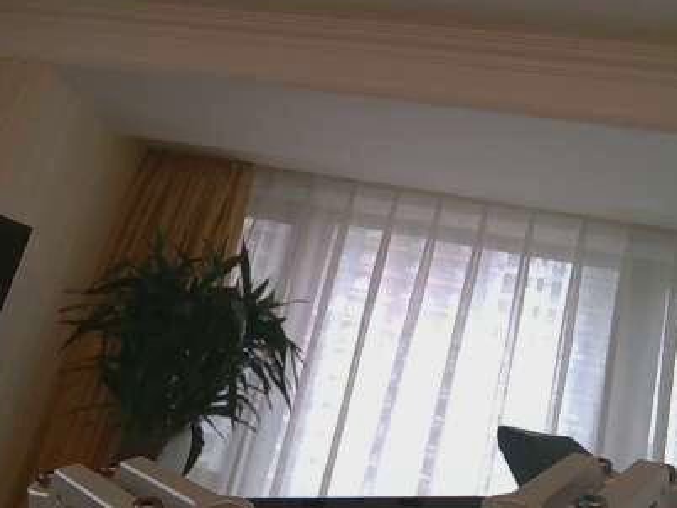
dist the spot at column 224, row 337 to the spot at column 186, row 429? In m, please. It comes to 0.326 m.
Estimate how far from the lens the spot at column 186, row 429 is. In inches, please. The camera is 77.1 in from the spot at column 186, row 429.
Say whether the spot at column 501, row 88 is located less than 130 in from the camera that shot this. Yes
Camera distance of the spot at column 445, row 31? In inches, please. It's roughly 78.3 in from the lens.
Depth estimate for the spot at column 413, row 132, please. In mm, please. Roughly 2182 mm.
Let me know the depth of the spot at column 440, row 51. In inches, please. About 78.6 in from the camera.
